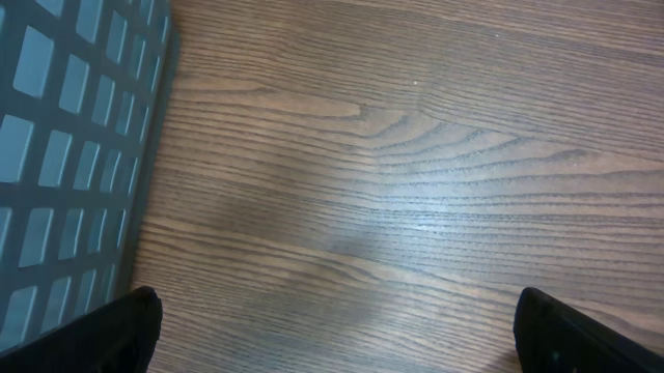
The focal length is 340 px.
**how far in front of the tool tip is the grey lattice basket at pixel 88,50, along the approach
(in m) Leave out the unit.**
0.106

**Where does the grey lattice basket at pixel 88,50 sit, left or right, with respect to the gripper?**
left

